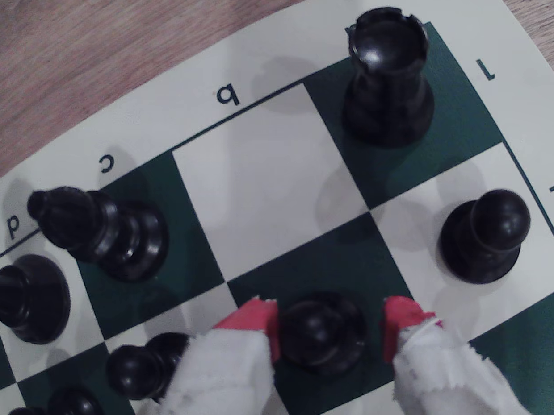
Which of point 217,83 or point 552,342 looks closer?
point 552,342

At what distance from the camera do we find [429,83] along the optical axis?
129 mm

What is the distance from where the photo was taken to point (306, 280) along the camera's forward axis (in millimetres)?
126

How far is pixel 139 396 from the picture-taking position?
0.330 feet

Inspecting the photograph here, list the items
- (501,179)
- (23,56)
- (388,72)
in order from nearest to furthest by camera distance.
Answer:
(388,72)
(501,179)
(23,56)

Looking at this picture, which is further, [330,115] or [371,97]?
[330,115]

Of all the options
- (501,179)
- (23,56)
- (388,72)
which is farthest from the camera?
(23,56)

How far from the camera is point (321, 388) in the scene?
120mm

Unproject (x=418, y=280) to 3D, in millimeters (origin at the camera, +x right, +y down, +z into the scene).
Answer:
(32, 17, 121)

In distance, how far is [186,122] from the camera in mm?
141

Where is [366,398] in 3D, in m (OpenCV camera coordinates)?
(0.020, 0.044, 0.118)

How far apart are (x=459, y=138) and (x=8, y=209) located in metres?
0.130

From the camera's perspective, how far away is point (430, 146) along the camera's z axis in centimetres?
12.7

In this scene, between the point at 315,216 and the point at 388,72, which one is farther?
the point at 315,216

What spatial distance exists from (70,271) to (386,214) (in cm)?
8.5

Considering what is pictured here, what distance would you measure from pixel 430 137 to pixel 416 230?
23 mm

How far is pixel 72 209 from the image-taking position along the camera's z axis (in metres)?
0.101

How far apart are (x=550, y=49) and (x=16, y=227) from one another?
0.160 metres

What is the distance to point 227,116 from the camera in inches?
5.48

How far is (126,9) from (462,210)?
116 millimetres

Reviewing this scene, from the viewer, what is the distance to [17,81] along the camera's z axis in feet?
0.524

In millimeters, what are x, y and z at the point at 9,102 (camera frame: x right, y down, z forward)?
(-91, -34, 159)
